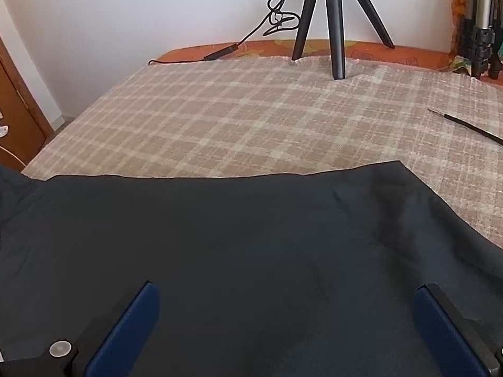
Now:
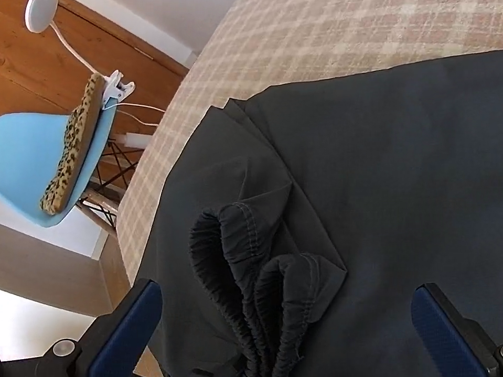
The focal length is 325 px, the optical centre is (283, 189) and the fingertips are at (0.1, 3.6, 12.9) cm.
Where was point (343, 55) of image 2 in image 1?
[153, 164]
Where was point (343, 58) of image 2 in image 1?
[152, 166]
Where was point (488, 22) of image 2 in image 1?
[243, 159]
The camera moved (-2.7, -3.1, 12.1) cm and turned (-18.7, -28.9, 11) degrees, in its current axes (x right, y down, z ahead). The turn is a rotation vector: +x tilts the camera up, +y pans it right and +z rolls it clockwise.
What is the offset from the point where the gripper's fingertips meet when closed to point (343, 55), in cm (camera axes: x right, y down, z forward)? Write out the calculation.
Match in image 1: (153, 164)
Lens distortion: too large to triangulate
Depth by eye: about 22.9 cm
Right of the camera: about 4.6 cm
Down from the camera: about -10.2 cm
Offset = (right, down, depth) - fingertips = (4.6, -10.2, 22.9) - (0.1, 3.6, 12.9) = (4.5, -13.8, 10.0) cm
Would closing now pinch that exact spot? no
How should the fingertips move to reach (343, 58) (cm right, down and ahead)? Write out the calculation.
Match in image 1: (152, 166)
Lens distortion: too large to triangulate
Depth by eye: about 22.8 cm
Right of the camera: about 4.5 cm
Down from the camera: about -9.9 cm
Offset = (right, down, depth) - fingertips = (4.5, -9.9, 22.8) - (0.1, 3.6, 12.9) = (4.4, -13.5, 9.9) cm
Would closing now pinch that exact spot? no
